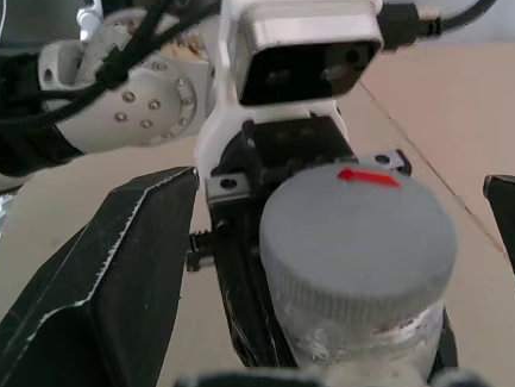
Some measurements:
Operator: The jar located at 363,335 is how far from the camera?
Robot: ~9.8 cm
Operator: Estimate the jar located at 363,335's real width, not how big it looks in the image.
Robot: ~4.1 cm
